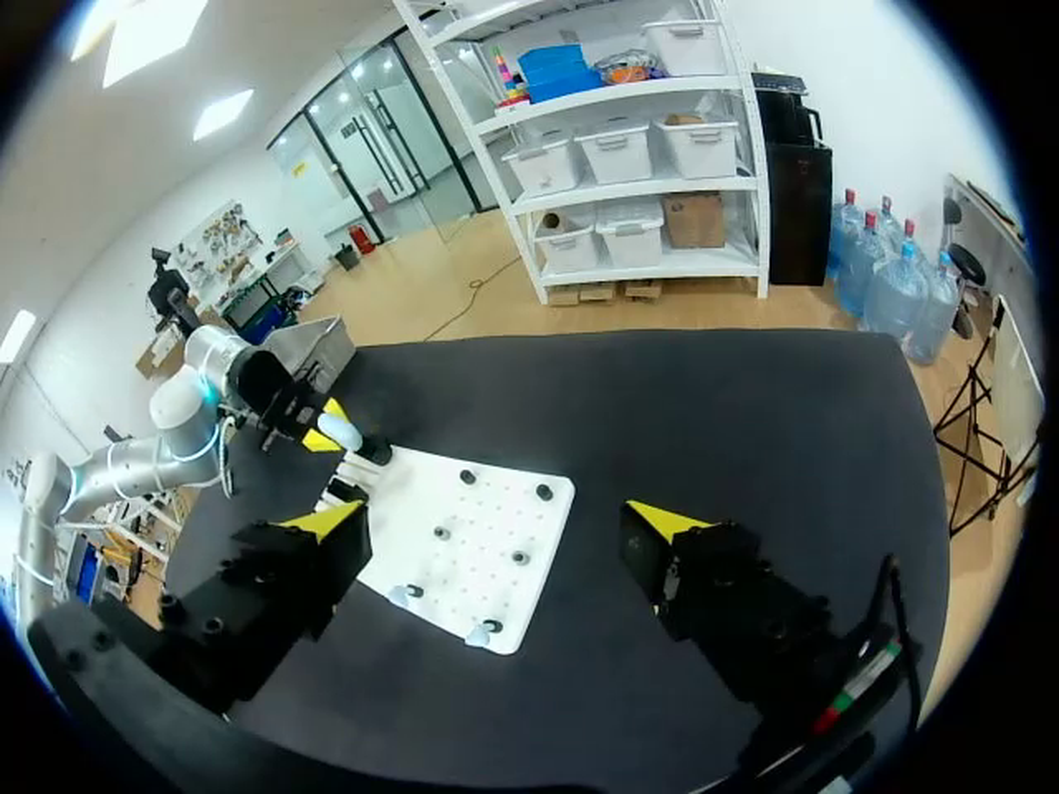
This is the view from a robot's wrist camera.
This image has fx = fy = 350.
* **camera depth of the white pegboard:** 279 millimeters.
